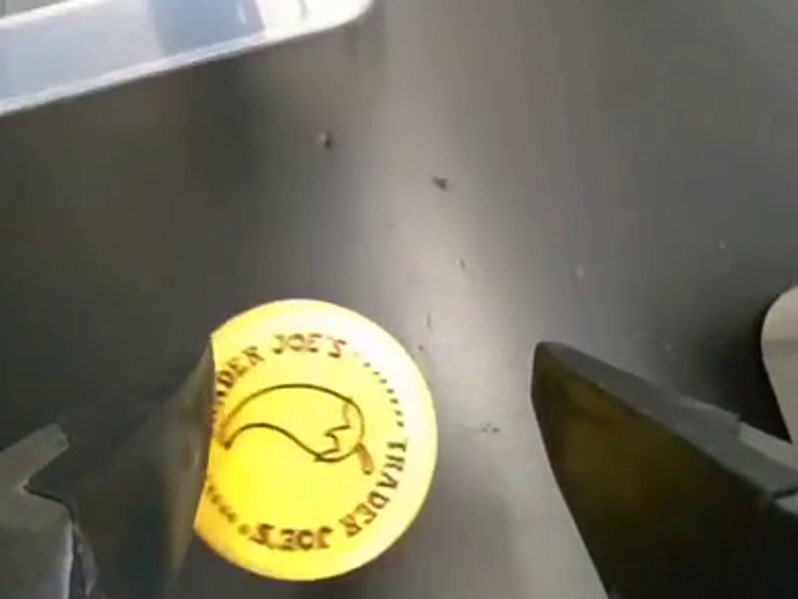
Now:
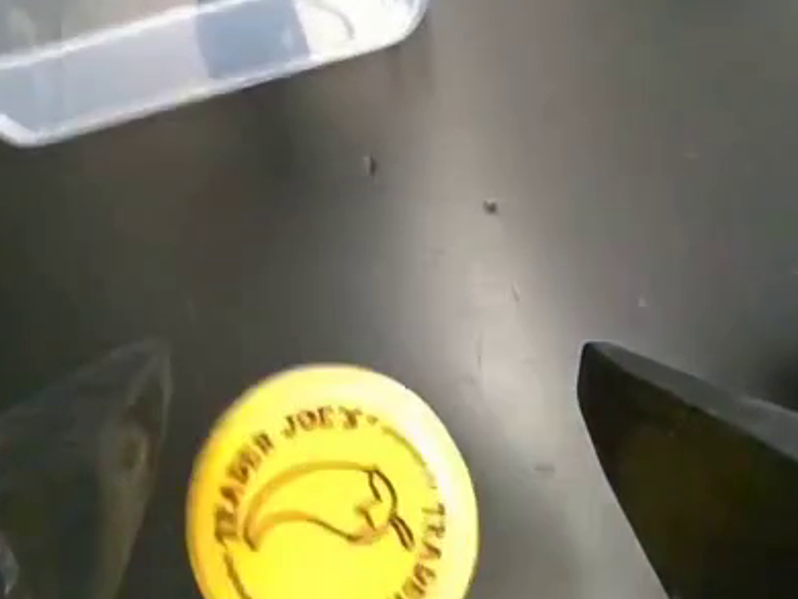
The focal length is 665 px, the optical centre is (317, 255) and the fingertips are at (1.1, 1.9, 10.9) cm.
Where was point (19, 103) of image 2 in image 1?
out of view
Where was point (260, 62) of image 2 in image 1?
[214, 38]
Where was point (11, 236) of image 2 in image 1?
out of view
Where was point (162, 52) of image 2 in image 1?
[116, 25]
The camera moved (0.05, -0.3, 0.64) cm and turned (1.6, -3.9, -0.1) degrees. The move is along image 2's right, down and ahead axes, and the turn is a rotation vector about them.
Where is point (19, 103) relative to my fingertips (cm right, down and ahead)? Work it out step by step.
Match in image 1: out of view, so can't triangulate
Depth by eye ~ 20.6 cm
Right of the camera = (x - centre x) * depth / focal length = (19 - 317) * 20.6 / 665 = -9.2 cm
Down from the camera = (y - centre y) * depth / focal length = (103 - 255) * 20.6 / 665 = -4.7 cm
From the fingertips = (right, down, depth) - fingertips = (-9.2, -4.7, 20.6) - (1.1, 1.9, 10.9) = (-10.3, -6.6, 9.7) cm
Would closing now pinch that exact spot? no
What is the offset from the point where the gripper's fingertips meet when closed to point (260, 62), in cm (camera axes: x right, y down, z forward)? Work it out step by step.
Match in image 1: (214, 38)
Lens distortion: small
Corrected for the turn = (214, 38) rotated by (-1.6, 3.9, 0.1) degrees = (261, 60)
Shift in y = 60 - 62 = -2 px, too small to triangulate
Depth by eye ~ 23.3 cm
Right of the camera = (x - centre x) * depth / focal length = (260 - 317) * 23.3 / 665 = -2.0 cm
Down from the camera = (y - centre y) * depth / focal length = (62 - 255) * 23.3 / 665 = -6.8 cm
From the fingertips = (right, down, depth) - fingertips = (-2.0, -6.8, 23.3) - (1.1, 1.9, 10.9) = (-3.1, -8.7, 12.4) cm
Would closing now pinch that exact spot? no
